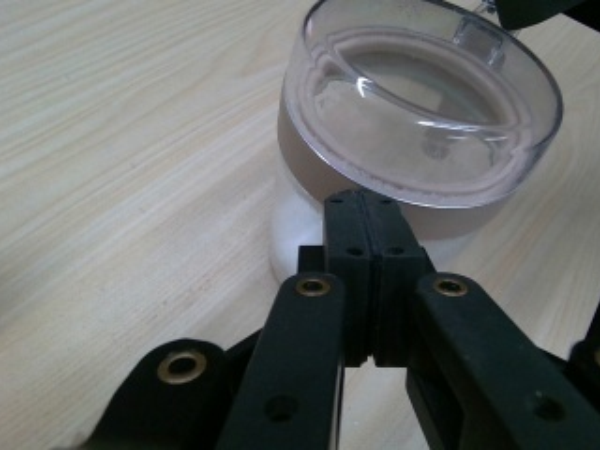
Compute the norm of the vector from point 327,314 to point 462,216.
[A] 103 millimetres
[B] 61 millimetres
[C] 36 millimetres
[B]
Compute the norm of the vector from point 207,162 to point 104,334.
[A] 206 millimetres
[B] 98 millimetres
[B]
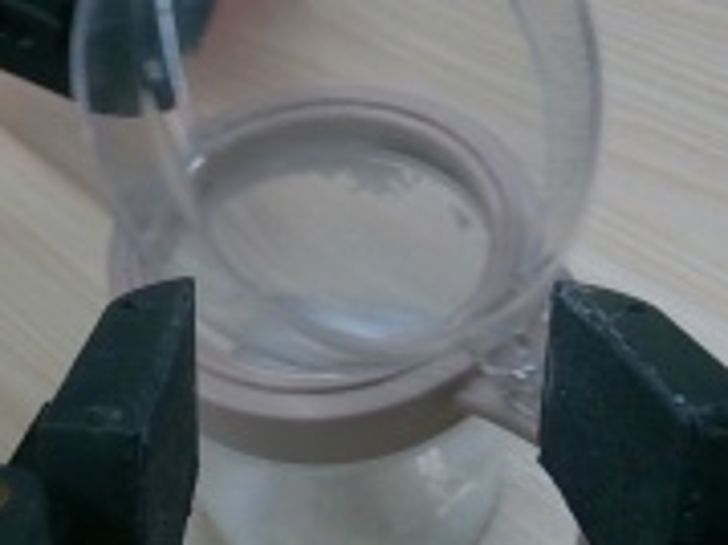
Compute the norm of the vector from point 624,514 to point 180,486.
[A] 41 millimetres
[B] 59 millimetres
[A]
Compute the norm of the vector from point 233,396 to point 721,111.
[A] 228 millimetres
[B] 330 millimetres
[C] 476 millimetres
[A]
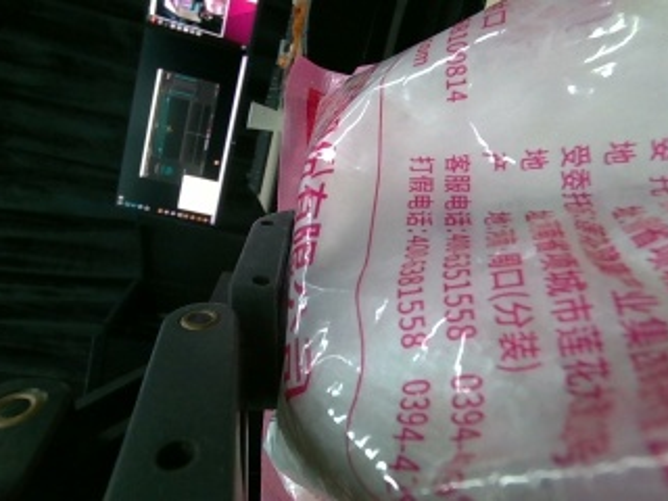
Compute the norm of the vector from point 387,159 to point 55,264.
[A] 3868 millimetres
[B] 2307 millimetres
[B]
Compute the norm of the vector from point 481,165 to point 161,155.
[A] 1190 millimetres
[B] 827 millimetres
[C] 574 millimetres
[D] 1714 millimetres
[D]
